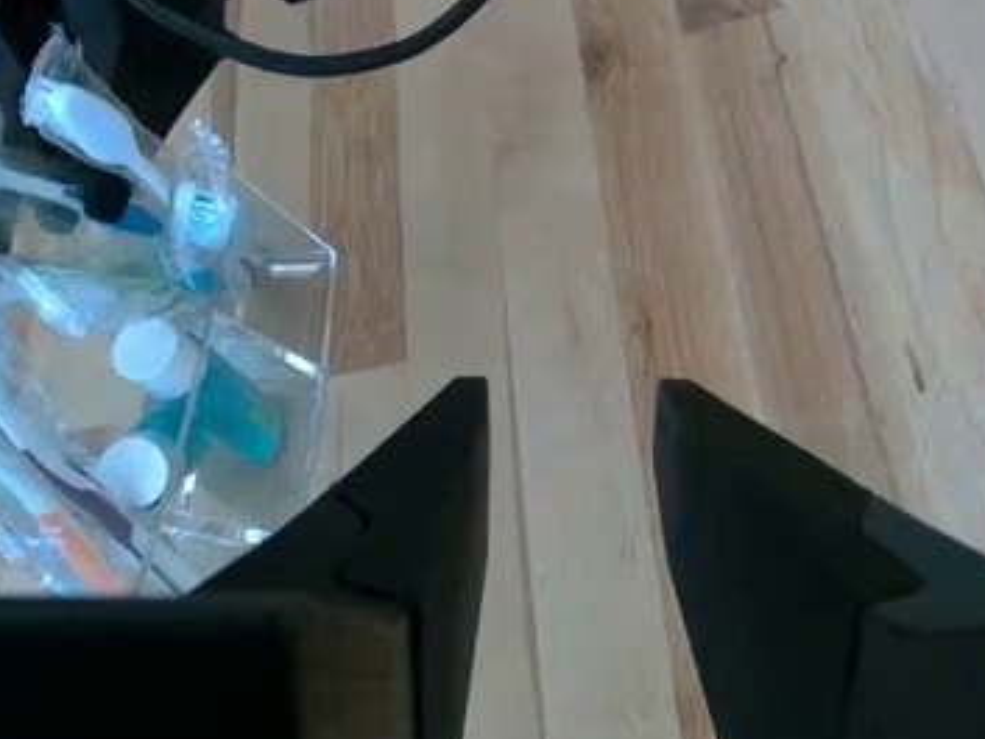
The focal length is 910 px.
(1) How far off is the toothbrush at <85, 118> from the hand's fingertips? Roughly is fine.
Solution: Roughly 174mm.
